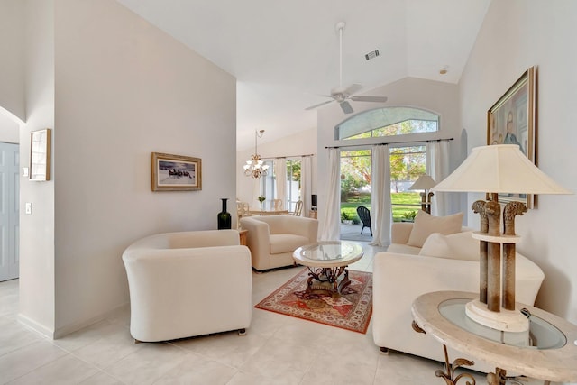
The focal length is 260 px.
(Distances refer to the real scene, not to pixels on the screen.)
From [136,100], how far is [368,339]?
3231mm

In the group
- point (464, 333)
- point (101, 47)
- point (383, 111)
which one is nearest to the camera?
point (464, 333)

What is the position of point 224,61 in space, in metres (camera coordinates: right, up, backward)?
(-0.92, 1.87, -3.78)

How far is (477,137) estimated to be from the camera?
3.65 m

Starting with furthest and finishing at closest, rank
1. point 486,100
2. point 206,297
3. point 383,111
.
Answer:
point 383,111 → point 486,100 → point 206,297

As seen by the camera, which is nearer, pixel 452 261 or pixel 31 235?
pixel 452 261

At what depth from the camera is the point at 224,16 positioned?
2.94 metres

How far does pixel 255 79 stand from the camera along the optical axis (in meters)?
4.37

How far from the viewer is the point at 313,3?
2.93m

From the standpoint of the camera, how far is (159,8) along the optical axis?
2.76 meters

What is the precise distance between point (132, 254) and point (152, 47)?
235 centimetres

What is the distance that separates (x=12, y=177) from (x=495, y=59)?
6017mm

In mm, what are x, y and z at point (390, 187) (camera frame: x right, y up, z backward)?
(2268, 120, -5840)

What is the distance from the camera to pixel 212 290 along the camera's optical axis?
2.10 m

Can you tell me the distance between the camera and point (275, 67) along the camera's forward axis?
13.3ft

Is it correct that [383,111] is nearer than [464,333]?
No

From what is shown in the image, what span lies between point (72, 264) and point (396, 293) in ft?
8.82

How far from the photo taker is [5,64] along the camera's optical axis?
230cm

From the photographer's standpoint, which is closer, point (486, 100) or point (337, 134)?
point (486, 100)

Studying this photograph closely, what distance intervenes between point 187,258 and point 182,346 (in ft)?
2.37

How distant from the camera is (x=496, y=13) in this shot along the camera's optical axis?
2670mm

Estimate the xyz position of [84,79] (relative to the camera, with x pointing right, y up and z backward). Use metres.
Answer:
(-1.85, 1.02, -2.39)

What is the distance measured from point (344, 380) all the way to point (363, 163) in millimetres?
5183
